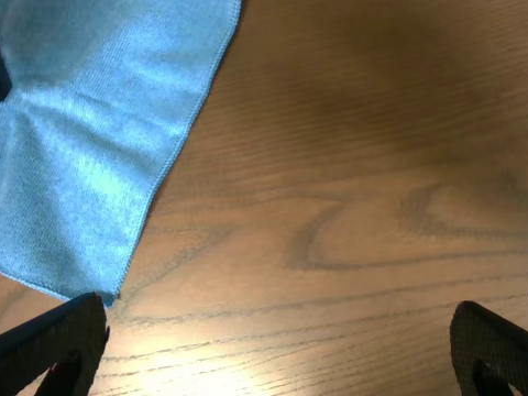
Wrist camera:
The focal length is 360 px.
The Euclidean distance from the gripper fingertips to the cloth at (51,160) is 249 millimeters.
